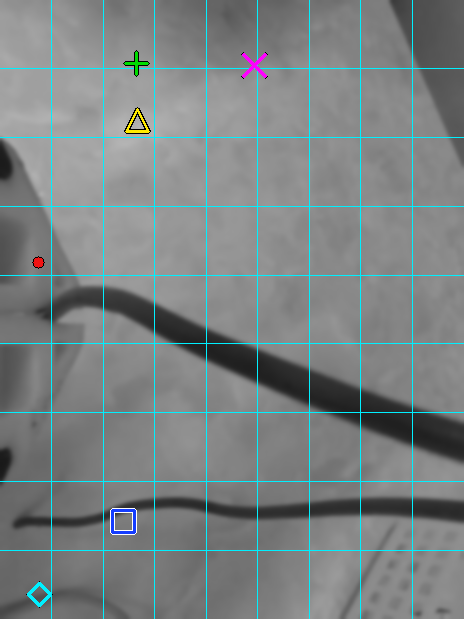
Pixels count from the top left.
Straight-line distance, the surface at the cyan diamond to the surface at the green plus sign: 10 inches.
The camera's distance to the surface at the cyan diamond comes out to 6 inches.
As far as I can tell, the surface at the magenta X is 11 inches from the camera.
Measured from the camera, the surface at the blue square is 7 inches away.
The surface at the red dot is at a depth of 3 inches.
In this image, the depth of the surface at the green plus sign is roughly 9 inches.
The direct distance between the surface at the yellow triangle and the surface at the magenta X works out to 4 inches.
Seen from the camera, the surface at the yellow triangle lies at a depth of 8 inches.
